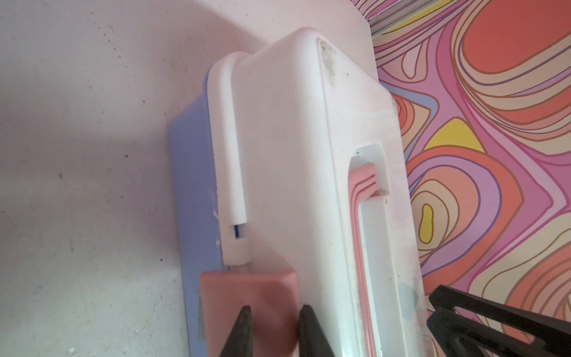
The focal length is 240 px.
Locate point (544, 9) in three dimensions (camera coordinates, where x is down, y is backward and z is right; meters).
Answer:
(-0.312, -0.504, 0.510)

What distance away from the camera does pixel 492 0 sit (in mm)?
554

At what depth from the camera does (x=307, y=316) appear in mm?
84

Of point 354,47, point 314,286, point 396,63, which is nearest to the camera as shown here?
point 314,286

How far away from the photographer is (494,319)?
16.4cm

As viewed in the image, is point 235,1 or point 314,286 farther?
point 235,1

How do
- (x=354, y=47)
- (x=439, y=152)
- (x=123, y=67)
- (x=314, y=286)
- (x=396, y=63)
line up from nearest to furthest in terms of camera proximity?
(x=314, y=286), (x=123, y=67), (x=354, y=47), (x=439, y=152), (x=396, y=63)

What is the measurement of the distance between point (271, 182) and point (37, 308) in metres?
0.133

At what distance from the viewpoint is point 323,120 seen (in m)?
0.102

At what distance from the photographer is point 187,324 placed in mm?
169

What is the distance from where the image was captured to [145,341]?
147 millimetres

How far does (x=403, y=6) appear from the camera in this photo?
64.6 cm

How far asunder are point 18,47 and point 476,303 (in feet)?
1.029

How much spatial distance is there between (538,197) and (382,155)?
1.835 feet

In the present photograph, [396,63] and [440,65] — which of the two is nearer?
[440,65]

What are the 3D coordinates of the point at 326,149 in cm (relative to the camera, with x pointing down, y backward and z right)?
(-1.1, -10.1, 1.7)

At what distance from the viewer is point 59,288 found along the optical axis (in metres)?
0.120

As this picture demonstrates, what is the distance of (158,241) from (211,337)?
0.271ft

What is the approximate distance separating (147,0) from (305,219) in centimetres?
20.2

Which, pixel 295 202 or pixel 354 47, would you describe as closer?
pixel 295 202

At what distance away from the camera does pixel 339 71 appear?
12.2 cm

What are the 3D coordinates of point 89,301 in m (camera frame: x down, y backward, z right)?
(0.065, -0.129, -0.112)

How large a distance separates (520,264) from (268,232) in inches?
25.95
